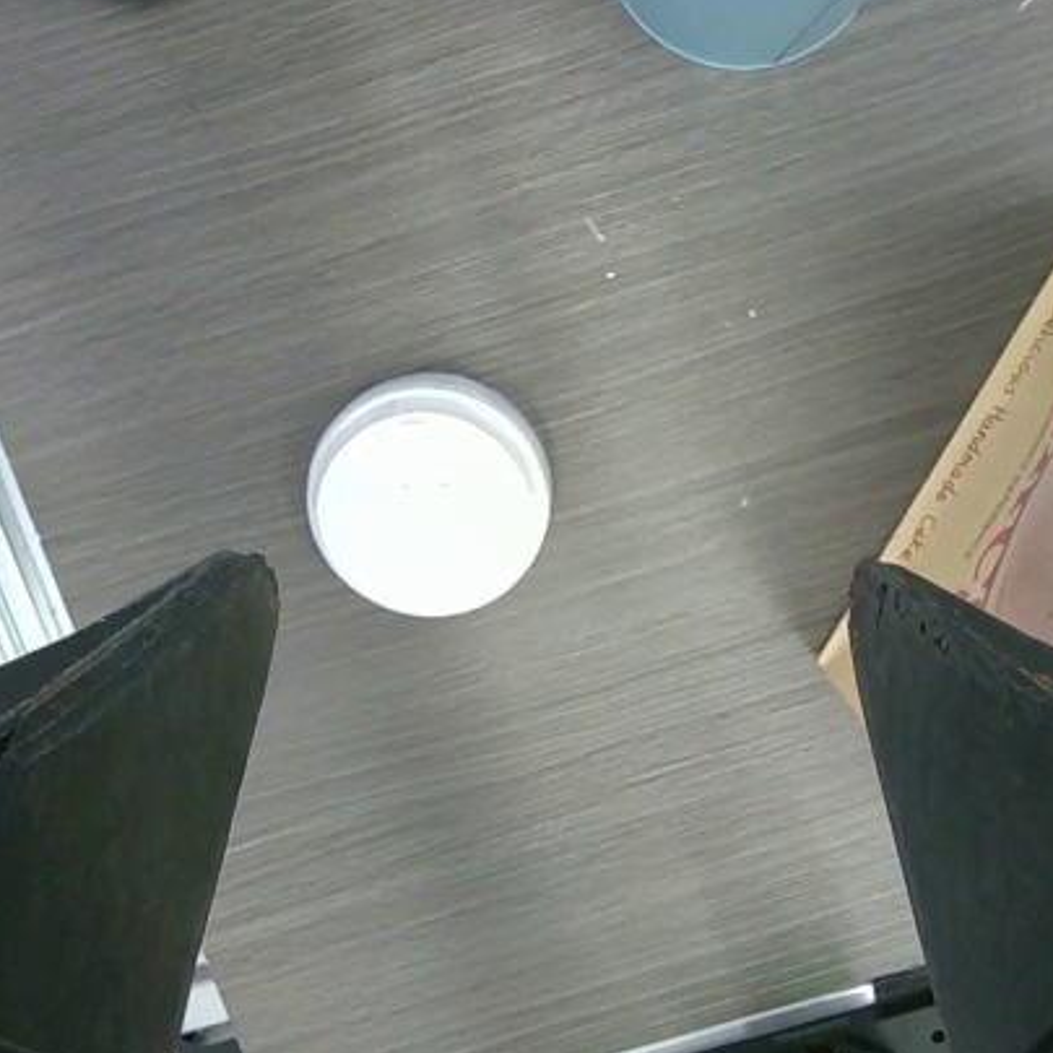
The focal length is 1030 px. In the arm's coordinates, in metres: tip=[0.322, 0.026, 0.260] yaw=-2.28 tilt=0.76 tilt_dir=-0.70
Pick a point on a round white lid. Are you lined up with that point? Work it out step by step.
Round white lid: at (427, 495)
Spot straight below the gripper: (571, 419)
Gap right in the picture ≈ -0.051 m
Gap up in the picture ≈ -0.025 m
Picture right, in the arm's axes = (cos(yaw), sin(yaw)) = (cos(-2.28), sin(-2.28)) = (-0.651, -0.759)
Picture up, in the arm's axes = (-sin(yaw), cos(yaw)) = (0.759, -0.651)
Move = gap right × picture right + gap up × picture up = -0.051 × (-0.651, -0.759) + (-0.025) × (0.759, -0.651) = (0.014, 0.055) m
Target = tip + move = (0.322, 0.026) + (0.014, 0.055) = (0.336, 0.081) m
Length of the move = √(0.014² + 0.055²) = 0.057 m
Lined up (within 0.02 m)? 0.057 ≥ 0.02, so no
